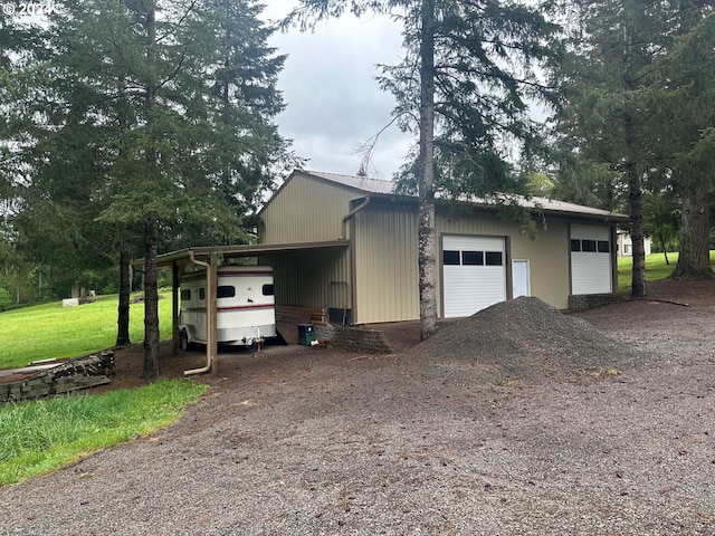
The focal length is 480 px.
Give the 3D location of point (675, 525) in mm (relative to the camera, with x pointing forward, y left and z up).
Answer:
(2691, -1767, -1431)

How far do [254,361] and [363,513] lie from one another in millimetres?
7629

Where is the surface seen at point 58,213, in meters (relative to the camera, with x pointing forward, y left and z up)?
(7.82, 4.83, 0.88)

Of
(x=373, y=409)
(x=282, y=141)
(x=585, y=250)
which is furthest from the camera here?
(x=585, y=250)

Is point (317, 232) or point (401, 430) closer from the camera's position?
point (401, 430)

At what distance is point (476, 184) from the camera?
32.8 ft

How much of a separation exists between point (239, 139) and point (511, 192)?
19.0 feet

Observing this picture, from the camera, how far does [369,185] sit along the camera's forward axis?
13.3 metres

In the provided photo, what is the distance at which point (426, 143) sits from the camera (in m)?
9.98

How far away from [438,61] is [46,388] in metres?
9.88

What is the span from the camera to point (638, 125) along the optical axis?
545 inches

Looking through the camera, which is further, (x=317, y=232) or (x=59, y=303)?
(x=59, y=303)

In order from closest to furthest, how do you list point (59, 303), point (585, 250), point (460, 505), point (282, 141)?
1. point (460, 505)
2. point (282, 141)
3. point (585, 250)
4. point (59, 303)

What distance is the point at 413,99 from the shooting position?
10.1m

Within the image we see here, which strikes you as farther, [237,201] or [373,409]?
[237,201]

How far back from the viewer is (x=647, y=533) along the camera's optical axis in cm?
262

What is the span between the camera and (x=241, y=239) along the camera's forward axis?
8.57 m

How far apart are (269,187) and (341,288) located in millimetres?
4685

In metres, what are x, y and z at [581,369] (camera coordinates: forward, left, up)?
(6.95, -3.22, -1.45)

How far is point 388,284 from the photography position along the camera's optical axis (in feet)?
40.4

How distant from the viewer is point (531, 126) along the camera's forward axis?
33.3 ft

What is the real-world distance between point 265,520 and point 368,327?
27.3 ft

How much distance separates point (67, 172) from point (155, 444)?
572 centimetres
